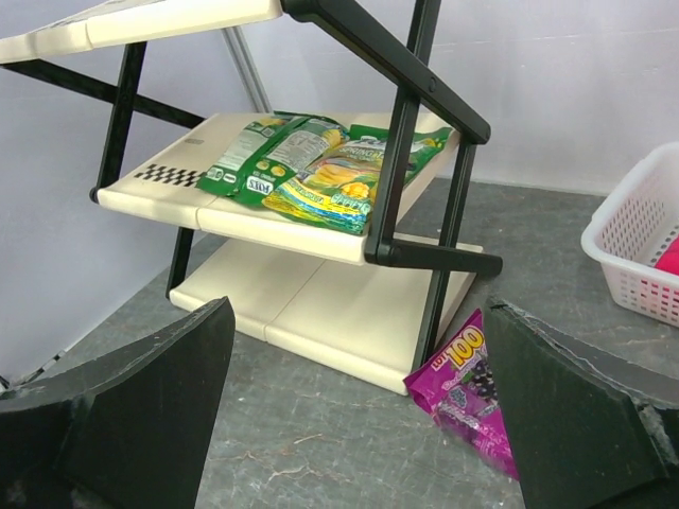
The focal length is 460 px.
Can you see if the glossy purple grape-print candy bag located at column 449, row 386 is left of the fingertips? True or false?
False.

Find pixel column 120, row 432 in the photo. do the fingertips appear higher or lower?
Higher.

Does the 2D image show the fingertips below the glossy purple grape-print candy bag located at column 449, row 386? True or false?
False.

